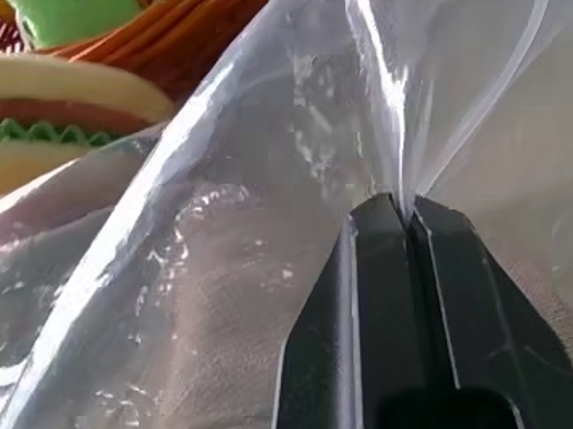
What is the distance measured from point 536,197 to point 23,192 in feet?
0.481

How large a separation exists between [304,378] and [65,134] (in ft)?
0.584

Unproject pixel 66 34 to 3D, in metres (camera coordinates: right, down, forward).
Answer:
(-0.090, -0.075, 0.268)

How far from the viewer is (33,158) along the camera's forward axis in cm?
21.1

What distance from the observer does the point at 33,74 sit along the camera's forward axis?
8.39 inches

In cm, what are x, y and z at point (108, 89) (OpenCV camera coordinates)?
(-6.1, -4.3, 22.2)

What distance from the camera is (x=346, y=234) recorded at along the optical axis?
8.3 cm

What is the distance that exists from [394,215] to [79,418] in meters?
0.109

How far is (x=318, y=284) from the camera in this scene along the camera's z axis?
0.080m

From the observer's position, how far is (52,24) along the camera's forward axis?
26.7cm

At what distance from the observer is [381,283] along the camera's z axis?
2.79 inches

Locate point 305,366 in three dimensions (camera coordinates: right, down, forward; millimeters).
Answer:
(2, 16, 66)

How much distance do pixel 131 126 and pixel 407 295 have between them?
179 millimetres

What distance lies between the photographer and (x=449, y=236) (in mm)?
80

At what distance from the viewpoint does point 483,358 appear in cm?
6.3

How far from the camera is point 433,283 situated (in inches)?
2.83
